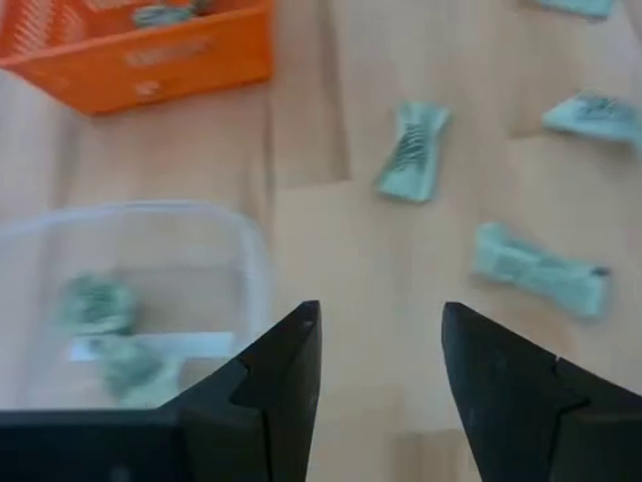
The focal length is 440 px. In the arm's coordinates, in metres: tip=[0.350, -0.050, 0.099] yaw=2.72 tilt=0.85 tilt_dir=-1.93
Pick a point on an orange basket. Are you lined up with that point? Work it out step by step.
Orange basket: at (106, 66)
Going straight down, the gripper lands at: (382, 389)
Error right in the image ≈ -0.139 m
Error up in the image ≈ 0.157 m
Image right, in the arm's axes = (cos(yaw), sin(yaw)) = (cos(2.72), sin(2.72)) = (-0.912, 0.409)
Image up, in the arm's axes = (-sin(yaw), cos(yaw)) = (-0.409, -0.912)
Move = error right * image right + error up * image up = -0.139 * (-0.912, 0.409) + 0.157 * (-0.409, -0.912) = (0.063, -0.200) m
Target = tip + move = (0.350, -0.050) + (0.063, -0.200) = (0.413, -0.250) m
Length of the move = sqrt(0.063^2 + (-0.200)^2) = 0.210 m
Lined up (within 0.02 m)? 0.210 >= 0.02, so no
